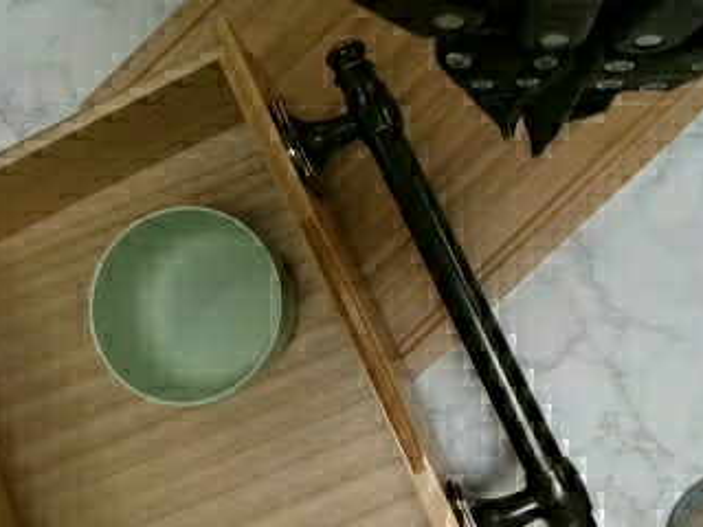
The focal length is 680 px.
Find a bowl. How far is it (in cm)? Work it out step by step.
Location: (192, 290)
Opposite edges: (115, 377), (255, 237)
Apparent size = sqrt((255 - 115)^2 + (377 - 237)^2) = 198 px
True size: about 11.5 cm
Depth = focal length * true size / apparent size = 680 * 11.5 / 198 = 39.5 cm
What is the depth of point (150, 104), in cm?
37.8
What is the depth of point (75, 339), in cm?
43.6
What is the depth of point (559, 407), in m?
0.437
